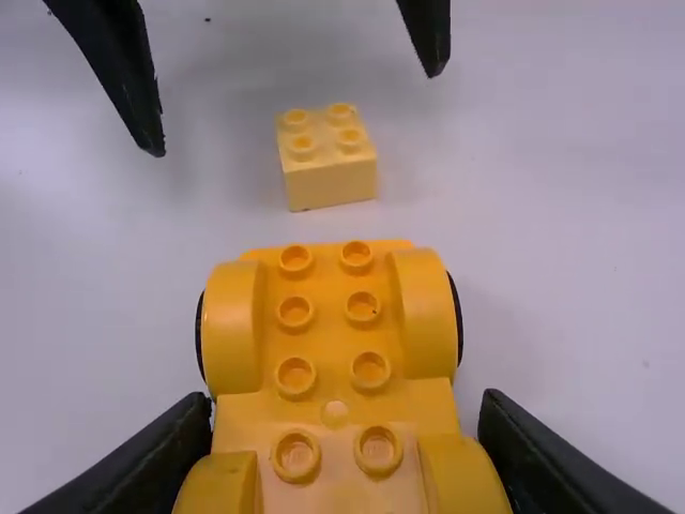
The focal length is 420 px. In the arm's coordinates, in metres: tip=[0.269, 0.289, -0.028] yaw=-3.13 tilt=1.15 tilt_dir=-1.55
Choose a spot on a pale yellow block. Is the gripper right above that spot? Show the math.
Pale yellow block: pixel (331, 183)
Going straight down, the gripper lands at: (346, 415)
Gap right in the picture ≈ -0.005 m
Gap up in the picture ≈ 0.081 m
Picture right, in the arm's axes = (cos(yaw), sin(yaw)) = (cos(-3.13), sin(-3.13)) = (-1.000, -0.012)
Picture up, in the arm's axes = (-sin(yaw), cos(yaw)) = (0.012, -1.000)
Move = gap right × picture right + gap up × picture up = -0.005 × (-1.000, -0.012) + 0.081 × (0.012, -1.000) = (0.006, -0.081) m
Goal = tip + move = (0.269, 0.289) + (0.006, -0.081) = (0.275, 0.208) m
Distance to move = √(0.006² + (-0.081)²) = 0.081 m
Lined up (within 0.02 m)? 0.081 ≥ 0.02, so no
